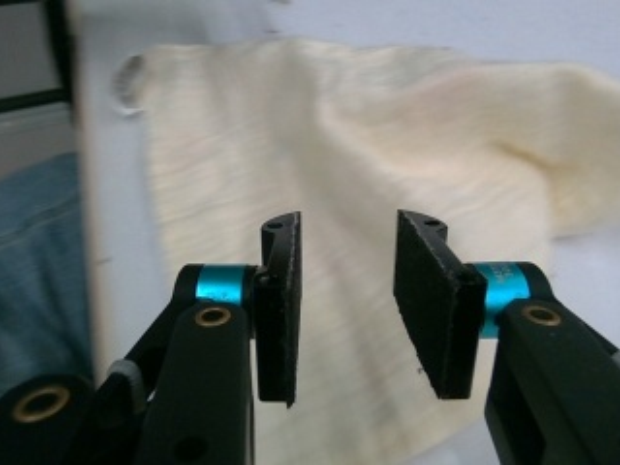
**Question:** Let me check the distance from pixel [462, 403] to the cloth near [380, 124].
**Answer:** Approx. 14.5 centimetres.

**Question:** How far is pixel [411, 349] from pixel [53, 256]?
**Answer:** Approx. 26.2 centimetres.

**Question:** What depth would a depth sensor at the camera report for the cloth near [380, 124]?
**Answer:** Approx. 23.2 centimetres.

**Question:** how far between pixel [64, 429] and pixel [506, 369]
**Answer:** Approx. 6.4 centimetres.

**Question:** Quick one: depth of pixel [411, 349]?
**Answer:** Approx. 17.6 centimetres.

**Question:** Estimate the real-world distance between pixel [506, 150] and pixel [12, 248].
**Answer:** Approx. 33.3 centimetres.

